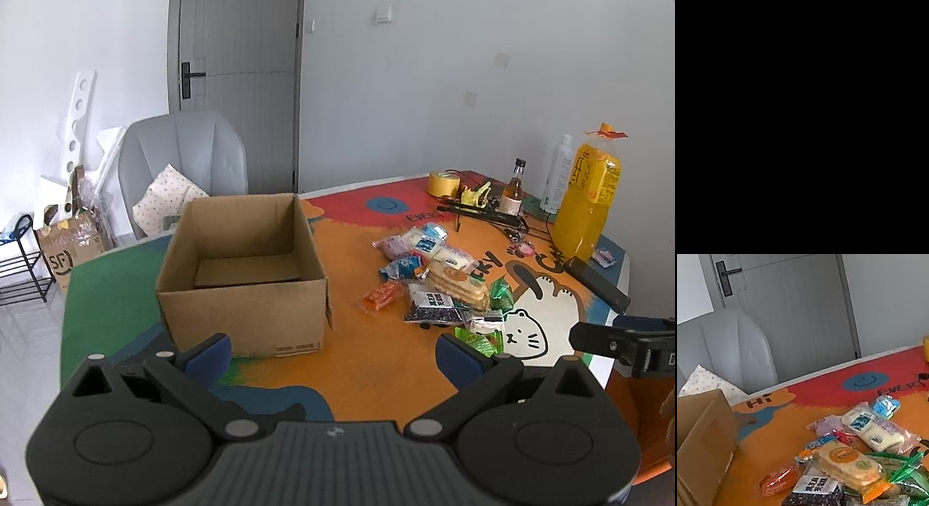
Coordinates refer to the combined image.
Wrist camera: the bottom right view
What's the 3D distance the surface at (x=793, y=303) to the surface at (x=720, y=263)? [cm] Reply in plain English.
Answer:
Just about 53 cm.
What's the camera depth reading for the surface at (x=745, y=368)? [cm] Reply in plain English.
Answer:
The camera is 125 cm from the surface at (x=745, y=368).
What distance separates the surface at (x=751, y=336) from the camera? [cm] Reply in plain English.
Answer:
Its depth is about 122 cm.
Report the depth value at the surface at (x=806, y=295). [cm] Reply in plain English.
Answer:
I'd say 212 cm.
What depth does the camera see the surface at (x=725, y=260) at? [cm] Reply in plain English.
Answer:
Around 192 cm.
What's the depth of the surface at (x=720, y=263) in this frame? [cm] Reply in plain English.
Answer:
Approximately 192 cm.
